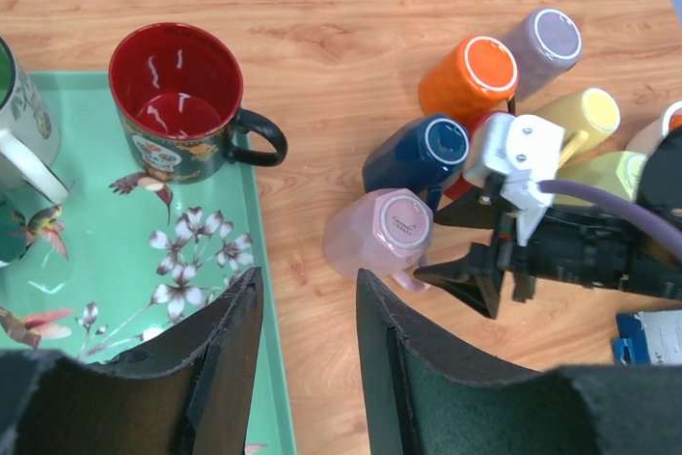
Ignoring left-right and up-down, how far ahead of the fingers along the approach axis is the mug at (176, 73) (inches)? Roughly 10.9 in.
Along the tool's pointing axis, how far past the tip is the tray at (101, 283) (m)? Approx. 0.120 m.
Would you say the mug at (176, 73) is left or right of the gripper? The mug at (176, 73)? left.
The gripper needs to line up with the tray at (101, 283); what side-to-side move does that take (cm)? Around 19.4 cm left.
